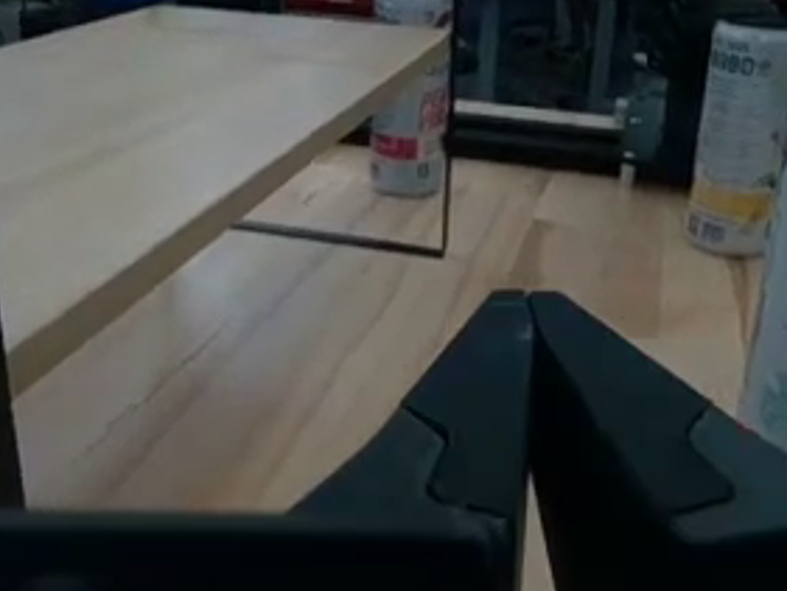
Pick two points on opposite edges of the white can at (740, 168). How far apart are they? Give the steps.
True size ~ 15.6 cm
Edges: (728, 252), (763, 19)
Size in the image = sqrt((763 - 728)**2 + (252 - 19)**2) = 236 px
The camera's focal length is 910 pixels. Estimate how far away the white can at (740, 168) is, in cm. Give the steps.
Depth = focal length * true size / size in the image = 910 * 15.6 / 236 = 60.2 cm
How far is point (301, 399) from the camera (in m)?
0.43
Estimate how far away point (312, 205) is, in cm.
66.5
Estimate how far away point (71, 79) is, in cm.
39.8
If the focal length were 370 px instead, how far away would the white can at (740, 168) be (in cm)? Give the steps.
Depth = focal length * true size / size in the image = 370 * 15.6 / 236 = 24.5 cm
